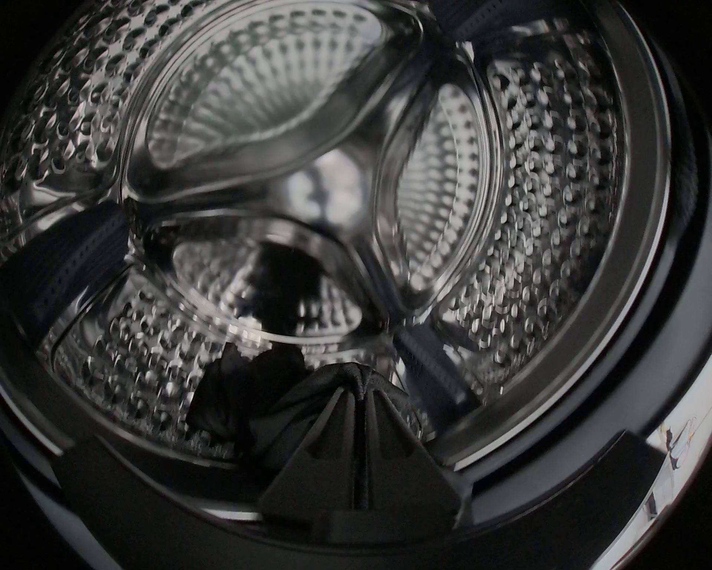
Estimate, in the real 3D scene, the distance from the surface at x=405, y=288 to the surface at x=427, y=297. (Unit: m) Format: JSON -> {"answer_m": 0.056}
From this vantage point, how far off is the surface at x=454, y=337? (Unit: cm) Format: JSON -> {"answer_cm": 27.8}
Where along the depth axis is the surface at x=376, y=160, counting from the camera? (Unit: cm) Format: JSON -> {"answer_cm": 16.2}
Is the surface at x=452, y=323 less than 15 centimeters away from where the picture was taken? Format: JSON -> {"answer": false}
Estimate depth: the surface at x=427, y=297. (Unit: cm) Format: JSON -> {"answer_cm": 32.3}
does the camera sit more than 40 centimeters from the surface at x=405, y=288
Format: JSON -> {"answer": false}
